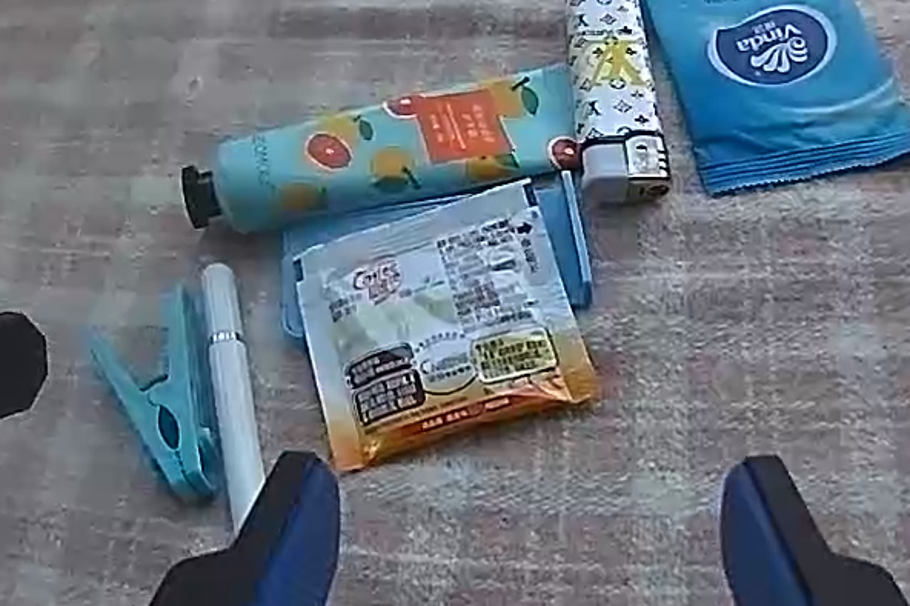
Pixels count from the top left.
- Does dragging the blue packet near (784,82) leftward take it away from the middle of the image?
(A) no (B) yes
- A
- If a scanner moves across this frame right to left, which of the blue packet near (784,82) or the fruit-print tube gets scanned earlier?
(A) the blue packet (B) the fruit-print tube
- A
